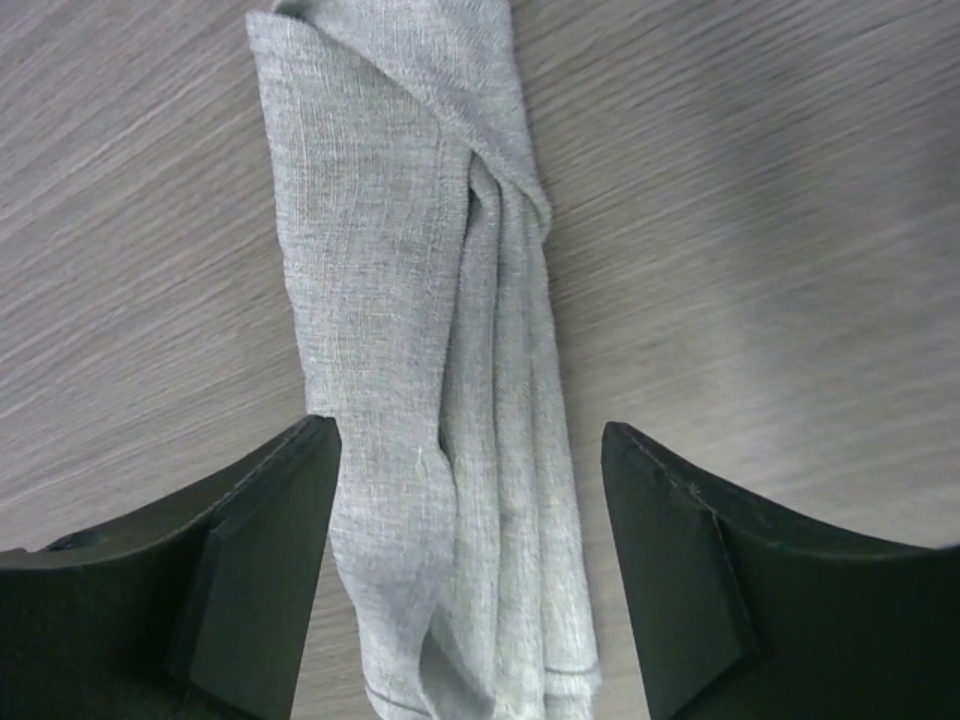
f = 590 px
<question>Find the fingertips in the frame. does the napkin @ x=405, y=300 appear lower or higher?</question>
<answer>higher</answer>
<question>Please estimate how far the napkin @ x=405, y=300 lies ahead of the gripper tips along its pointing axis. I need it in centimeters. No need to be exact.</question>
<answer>~4cm</answer>
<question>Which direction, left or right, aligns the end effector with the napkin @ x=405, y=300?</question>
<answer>left</answer>
